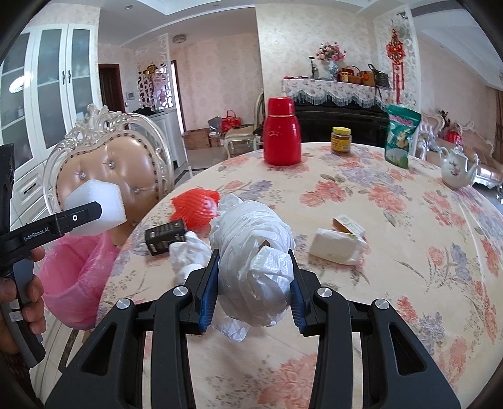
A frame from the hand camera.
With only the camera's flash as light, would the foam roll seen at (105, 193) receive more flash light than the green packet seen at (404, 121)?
yes
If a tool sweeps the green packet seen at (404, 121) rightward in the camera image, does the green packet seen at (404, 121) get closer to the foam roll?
no
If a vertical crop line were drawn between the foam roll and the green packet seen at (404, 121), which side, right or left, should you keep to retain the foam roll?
left
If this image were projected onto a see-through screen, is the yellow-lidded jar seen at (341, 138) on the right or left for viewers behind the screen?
left
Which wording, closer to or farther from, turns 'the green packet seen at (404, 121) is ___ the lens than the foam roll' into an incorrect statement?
closer to
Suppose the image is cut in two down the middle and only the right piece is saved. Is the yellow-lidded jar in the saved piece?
yes
